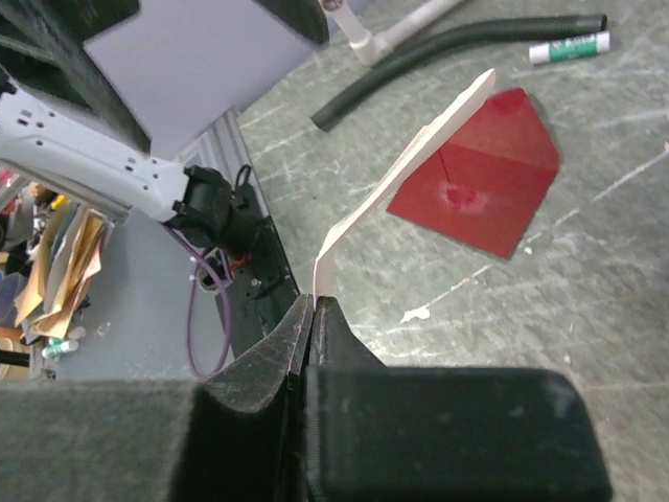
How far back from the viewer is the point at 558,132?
0.490 meters

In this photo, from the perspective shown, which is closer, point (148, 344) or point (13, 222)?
point (148, 344)

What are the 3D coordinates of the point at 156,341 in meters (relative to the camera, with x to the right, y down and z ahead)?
(-0.274, 0.139, 0.697)

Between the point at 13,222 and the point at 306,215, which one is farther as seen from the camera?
the point at 13,222

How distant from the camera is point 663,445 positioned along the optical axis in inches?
13.73

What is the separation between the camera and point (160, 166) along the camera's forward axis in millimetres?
527

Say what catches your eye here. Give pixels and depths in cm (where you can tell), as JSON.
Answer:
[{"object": "envelope", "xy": [481, 183], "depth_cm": 51.2}, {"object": "letter", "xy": [408, 167]}]

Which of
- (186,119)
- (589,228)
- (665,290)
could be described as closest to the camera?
(665,290)

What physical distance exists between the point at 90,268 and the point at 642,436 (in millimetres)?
807

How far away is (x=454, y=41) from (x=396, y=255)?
29.7 centimetres

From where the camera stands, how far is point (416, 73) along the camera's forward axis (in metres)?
0.630

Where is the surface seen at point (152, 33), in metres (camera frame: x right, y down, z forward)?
(-0.278, -0.331, 0.686)

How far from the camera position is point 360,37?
633 mm

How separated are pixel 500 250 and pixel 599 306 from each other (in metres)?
0.106

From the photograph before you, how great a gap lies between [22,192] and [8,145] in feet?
3.306

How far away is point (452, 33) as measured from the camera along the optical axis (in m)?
0.587

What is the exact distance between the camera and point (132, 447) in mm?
31

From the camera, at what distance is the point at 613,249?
1.373 ft
